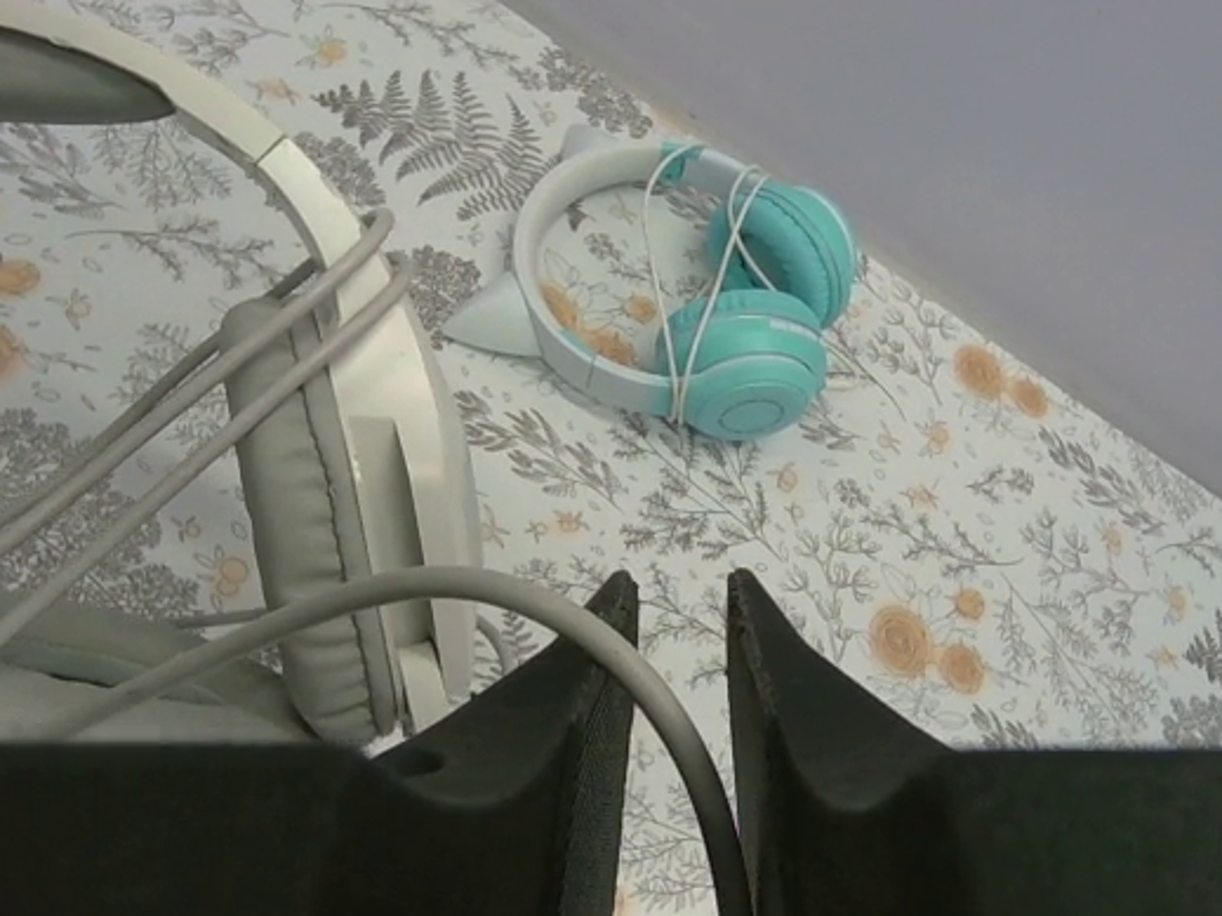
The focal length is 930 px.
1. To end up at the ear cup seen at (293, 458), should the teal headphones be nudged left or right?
left
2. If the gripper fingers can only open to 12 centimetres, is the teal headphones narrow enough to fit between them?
no
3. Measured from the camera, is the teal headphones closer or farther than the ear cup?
farther
